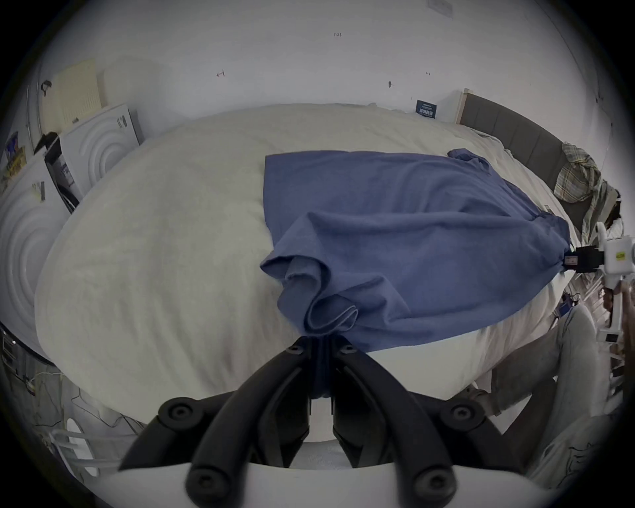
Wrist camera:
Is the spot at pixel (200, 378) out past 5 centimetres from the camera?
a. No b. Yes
b
